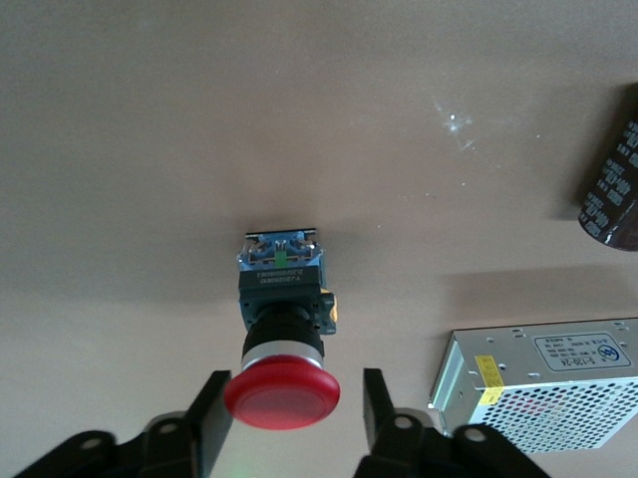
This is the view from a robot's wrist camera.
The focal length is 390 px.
the red button depth value ... 12.5 cm.
